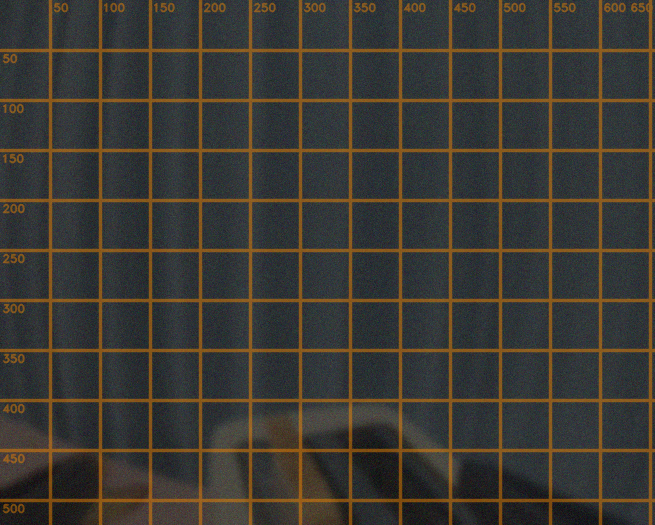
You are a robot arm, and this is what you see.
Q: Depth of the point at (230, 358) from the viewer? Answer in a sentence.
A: In camera coordinates, the point at (230, 358) has a depth of 880 millimetres.
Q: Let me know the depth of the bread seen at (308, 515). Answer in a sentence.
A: The estimated depth of the bread seen at (308, 515) from the camera is 117 millimetres.
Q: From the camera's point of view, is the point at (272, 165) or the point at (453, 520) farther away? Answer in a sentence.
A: In this photo, of the point at (453, 520) and the point at (272, 165), the more distant one is the point at (272, 165).
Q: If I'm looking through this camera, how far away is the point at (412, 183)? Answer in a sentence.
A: The point at (412, 183) appears at a camera distance of 784 millimetres.
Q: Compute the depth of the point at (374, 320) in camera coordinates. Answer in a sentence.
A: The range from the camera to the point at (374, 320) is 810 millimetres.
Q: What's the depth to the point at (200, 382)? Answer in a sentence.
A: In this image, the depth of the point at (200, 382) is roughly 900 millimetres.
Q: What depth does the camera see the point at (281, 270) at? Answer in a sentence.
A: The camera depth at the point at (281, 270) is 828 millimetres.
